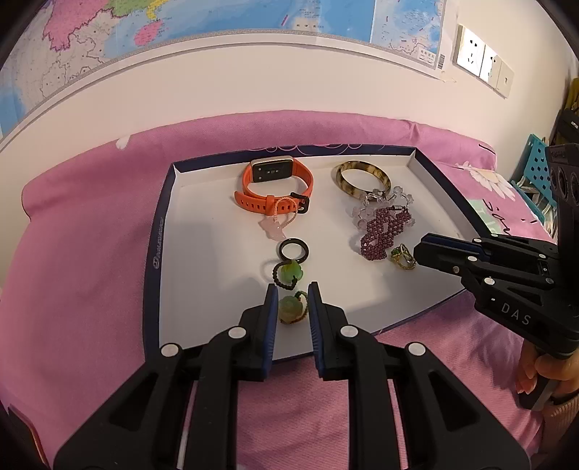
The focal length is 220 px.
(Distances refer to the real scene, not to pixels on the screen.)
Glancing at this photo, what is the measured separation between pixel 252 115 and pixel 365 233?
197 mm

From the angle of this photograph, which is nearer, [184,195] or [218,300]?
[218,300]

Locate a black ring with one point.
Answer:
(294, 250)

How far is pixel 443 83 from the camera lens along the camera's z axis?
0.827 feet

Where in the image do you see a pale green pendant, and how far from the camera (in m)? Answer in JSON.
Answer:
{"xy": [291, 309], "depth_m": 0.131}

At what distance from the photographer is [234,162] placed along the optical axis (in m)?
0.209

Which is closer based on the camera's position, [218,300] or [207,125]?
[218,300]

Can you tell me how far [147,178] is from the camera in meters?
0.231

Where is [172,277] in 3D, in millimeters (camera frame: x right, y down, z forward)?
(-88, 32, 144)

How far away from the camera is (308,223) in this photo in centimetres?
18.7

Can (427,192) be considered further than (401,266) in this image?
Yes

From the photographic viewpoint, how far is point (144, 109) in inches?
8.06

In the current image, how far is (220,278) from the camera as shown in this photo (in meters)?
0.148

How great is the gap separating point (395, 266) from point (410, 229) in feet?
0.168

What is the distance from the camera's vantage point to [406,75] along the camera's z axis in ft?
0.796

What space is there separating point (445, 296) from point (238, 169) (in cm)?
22.6

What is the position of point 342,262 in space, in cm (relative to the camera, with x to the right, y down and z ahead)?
(3.9, 2.2, 16.5)

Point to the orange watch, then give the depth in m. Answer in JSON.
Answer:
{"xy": [273, 181], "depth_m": 0.219}

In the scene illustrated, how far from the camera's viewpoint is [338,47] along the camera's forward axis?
20.4 centimetres

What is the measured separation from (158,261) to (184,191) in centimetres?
9.5
